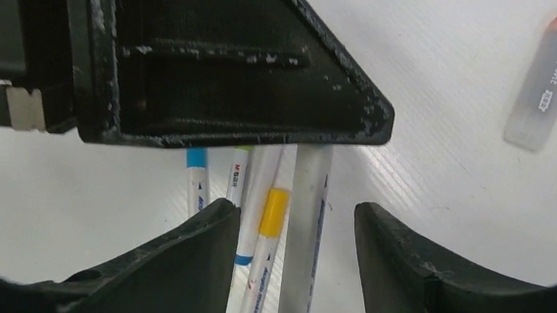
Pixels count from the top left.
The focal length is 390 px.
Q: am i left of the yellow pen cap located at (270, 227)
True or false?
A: False
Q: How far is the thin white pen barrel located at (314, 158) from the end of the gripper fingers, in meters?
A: 0.027
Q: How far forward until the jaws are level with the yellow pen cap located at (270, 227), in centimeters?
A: 4.5
